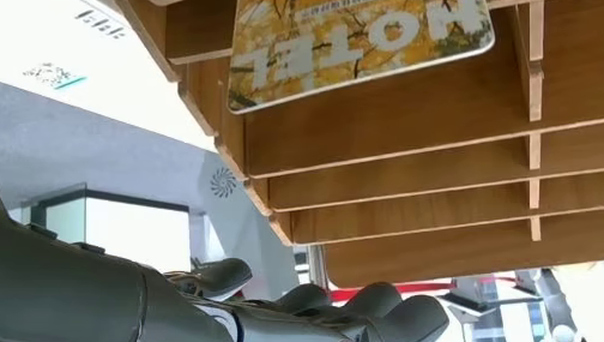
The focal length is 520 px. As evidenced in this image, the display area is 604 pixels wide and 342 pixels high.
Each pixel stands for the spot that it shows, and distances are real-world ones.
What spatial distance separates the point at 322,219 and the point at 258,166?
5.4 cm

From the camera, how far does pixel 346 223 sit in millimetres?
235

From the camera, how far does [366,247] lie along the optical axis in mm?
252

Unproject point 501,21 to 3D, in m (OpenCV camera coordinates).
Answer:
(0.071, -0.053, 0.181)

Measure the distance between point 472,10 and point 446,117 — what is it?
0.267 feet

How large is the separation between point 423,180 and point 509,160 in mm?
32

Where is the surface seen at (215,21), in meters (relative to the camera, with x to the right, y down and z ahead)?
(-0.025, -0.043, 0.149)

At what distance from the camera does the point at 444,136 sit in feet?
0.575

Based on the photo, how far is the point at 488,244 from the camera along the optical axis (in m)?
0.231

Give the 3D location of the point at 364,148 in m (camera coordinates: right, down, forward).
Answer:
(0.023, -0.008, 0.185)

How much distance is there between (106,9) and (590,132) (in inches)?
7.42

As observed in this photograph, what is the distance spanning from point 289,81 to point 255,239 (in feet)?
4.694

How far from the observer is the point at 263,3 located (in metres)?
0.124

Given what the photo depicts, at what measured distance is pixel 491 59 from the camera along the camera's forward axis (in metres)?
0.178

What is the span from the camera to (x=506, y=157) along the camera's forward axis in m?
0.188

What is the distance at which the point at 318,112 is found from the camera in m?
0.195

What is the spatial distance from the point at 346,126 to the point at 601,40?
89mm

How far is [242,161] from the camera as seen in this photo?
198 mm
